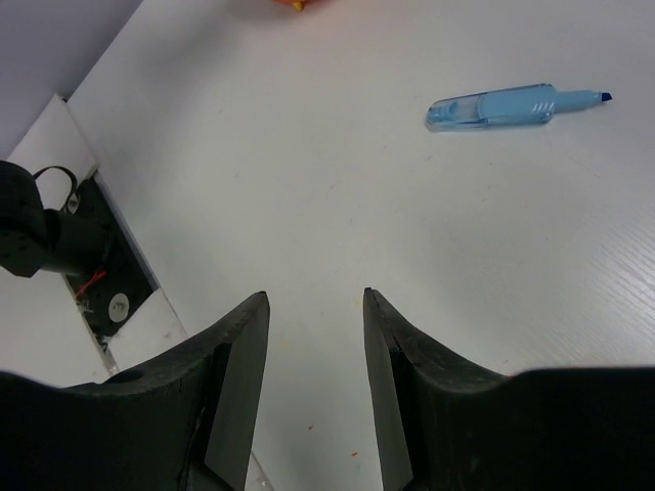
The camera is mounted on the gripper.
Operator: What's the minimum gripper opening that fits around the light blue marker (cm)? Use a full sentence.
Robot: The breadth of the light blue marker is about 2.6 cm.
Operator: Tell me how far into the scene the light blue marker sits, measured from the camera. Answer in cm. Use a full sentence.
Robot: The light blue marker appears at a camera distance of 26.5 cm.
